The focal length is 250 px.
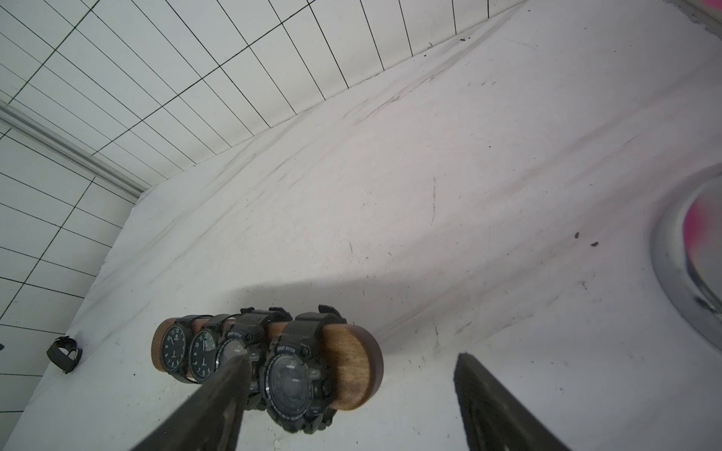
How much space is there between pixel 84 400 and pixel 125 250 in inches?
12.22

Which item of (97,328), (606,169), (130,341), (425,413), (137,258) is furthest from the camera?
(137,258)

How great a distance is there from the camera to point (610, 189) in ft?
0.734

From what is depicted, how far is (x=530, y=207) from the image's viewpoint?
247 millimetres

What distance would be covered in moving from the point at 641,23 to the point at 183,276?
0.721m

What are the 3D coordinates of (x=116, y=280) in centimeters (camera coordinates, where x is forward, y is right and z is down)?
(56.0, -52.2, 11.6)

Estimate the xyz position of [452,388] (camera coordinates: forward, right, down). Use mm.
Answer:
(208, 84, 125)

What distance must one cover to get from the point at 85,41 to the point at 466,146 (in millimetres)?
688

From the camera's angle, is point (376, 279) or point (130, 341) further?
point (130, 341)

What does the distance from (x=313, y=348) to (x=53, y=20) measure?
0.700 m

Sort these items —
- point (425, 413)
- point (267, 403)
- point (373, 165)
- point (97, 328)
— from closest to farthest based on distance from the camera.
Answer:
point (267, 403) < point (425, 413) < point (373, 165) < point (97, 328)

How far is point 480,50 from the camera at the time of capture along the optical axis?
39.0 cm

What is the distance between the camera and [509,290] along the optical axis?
222 mm

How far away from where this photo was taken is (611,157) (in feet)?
0.771

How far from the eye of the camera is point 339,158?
0.413 meters

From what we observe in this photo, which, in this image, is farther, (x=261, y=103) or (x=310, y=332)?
(x=261, y=103)

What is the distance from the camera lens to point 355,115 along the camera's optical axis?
452mm

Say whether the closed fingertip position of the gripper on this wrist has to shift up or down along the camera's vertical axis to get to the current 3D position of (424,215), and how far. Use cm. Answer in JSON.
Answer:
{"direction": "up", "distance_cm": 6.1}

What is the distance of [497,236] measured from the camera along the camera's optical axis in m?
0.247

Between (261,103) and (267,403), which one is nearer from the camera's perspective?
(267,403)

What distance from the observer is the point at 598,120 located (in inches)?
10.12

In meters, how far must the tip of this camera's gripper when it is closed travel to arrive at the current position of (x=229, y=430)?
0.043

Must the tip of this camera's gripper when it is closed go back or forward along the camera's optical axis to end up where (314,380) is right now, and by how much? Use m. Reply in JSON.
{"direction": "forward", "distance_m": 0.066}

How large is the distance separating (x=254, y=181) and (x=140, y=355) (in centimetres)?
32.5

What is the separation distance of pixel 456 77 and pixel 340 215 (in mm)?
266

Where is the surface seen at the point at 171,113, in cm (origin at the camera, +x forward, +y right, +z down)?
(57.4, -40.8, -23.7)

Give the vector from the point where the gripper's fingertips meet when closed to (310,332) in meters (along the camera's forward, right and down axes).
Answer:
(0.086, -0.030, 0.021)
